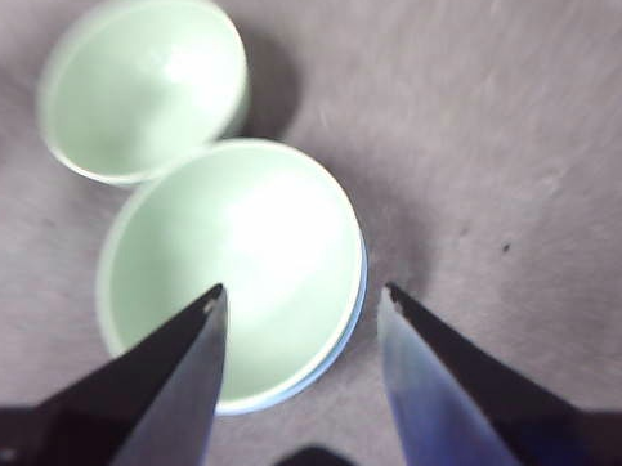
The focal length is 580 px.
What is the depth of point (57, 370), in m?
0.356
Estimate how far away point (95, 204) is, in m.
0.398
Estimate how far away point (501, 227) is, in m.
0.326
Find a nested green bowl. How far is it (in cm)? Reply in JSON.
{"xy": [228, 265], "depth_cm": 35.1}
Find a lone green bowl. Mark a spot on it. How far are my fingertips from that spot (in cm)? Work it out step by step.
Where the fingertips would meet: pixel (304, 298), depth: about 13.4 cm
Lone green bowl: pixel (141, 83), depth: about 41.0 cm
Forward = object depth - fingertip depth = 41.0 - 13.4 = 27.6 cm
Right of the fingertips: about -11.6 cm
Down from the fingertips: about -9.9 cm
Straight-line distance = sqrt(forward^2 + right^2 + down^2) = sqrt(27.6^2 + (-11.6)^2 + (-9.9)^2) = 31.5 cm
